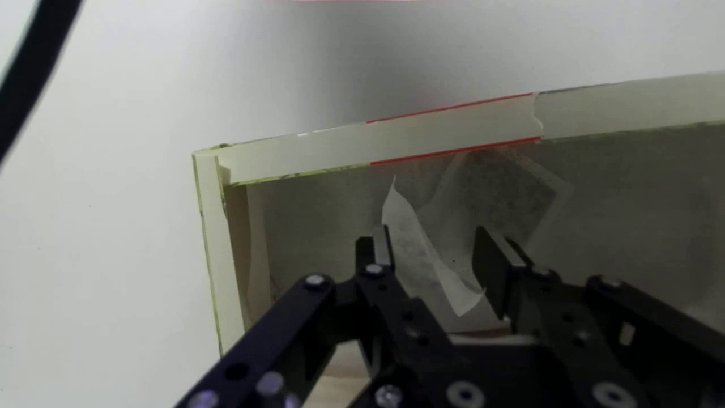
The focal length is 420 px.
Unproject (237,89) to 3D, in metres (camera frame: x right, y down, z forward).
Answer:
(-0.100, -0.092, 0.332)

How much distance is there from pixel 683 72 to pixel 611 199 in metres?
0.11

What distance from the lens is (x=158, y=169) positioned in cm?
35.5

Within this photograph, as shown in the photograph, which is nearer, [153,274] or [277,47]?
[277,47]

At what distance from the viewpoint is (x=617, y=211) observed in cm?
22.9

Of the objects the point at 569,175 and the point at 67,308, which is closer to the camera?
the point at 569,175

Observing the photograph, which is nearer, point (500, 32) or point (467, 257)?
point (467, 257)

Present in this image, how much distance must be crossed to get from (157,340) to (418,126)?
0.33 meters

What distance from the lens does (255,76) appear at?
32.7 centimetres

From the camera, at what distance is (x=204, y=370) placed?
36.7 cm

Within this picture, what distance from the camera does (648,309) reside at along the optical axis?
0.11 m

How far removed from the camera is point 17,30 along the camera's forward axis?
1.211ft

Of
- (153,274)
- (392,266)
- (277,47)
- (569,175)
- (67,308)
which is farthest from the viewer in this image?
(67,308)

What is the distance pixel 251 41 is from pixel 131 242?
0.20m

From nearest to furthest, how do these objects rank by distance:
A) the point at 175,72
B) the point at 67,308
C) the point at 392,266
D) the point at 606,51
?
the point at 392,266
the point at 606,51
the point at 175,72
the point at 67,308

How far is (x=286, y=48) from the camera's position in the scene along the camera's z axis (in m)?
0.32

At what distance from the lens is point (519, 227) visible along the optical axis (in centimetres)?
24.0

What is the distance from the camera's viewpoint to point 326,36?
1.024 ft

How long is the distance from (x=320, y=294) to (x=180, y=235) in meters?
0.28

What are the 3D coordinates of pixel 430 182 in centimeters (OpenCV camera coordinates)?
(4.1, -1.3, 24.8)

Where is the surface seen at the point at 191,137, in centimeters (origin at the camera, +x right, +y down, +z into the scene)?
(-14.2, -5.6, 34.5)

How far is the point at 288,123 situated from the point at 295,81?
3.2 centimetres

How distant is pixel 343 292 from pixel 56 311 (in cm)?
40.3
